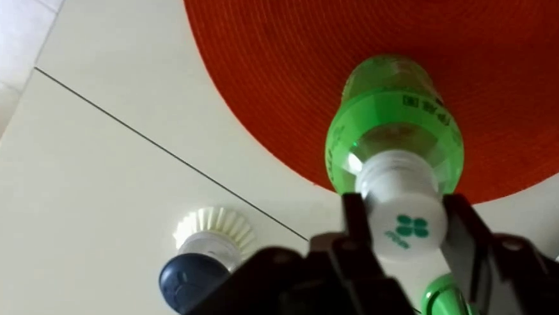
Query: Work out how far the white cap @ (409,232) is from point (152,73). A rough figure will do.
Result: Approximately 279 mm.
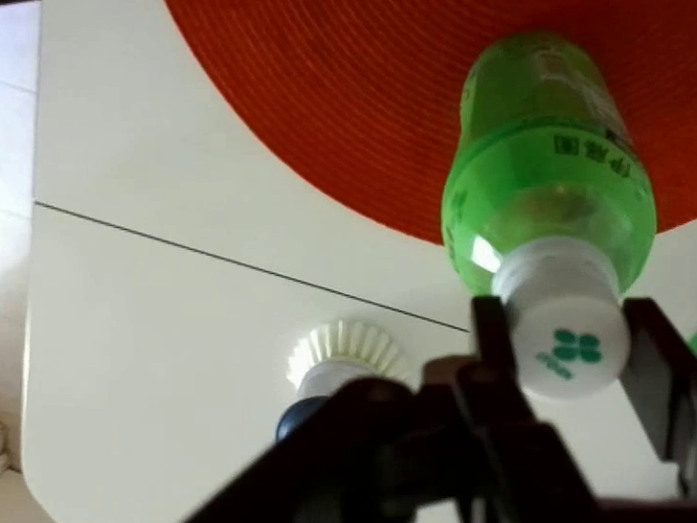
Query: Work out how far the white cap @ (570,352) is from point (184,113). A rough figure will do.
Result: Approximately 279 mm.
